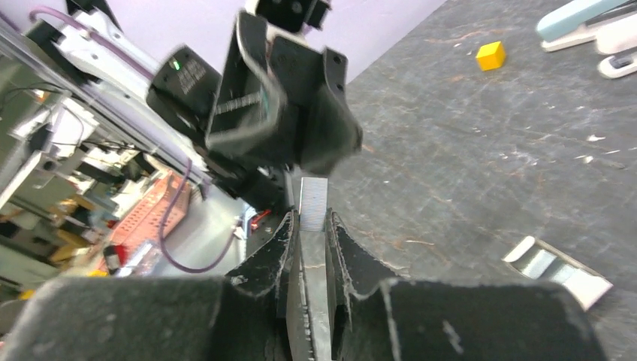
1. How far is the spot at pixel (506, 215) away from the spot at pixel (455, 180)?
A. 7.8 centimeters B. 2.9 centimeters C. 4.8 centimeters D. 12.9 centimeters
A. 7.8 centimeters
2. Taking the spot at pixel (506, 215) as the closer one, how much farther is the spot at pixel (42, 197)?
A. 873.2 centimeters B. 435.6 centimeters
B. 435.6 centimeters
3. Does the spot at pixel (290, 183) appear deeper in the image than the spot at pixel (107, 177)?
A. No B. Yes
A. No
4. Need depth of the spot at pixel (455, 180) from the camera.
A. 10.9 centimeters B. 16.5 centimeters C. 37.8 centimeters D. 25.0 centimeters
C. 37.8 centimeters
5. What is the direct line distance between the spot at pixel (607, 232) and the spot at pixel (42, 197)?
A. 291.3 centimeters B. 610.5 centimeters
B. 610.5 centimeters
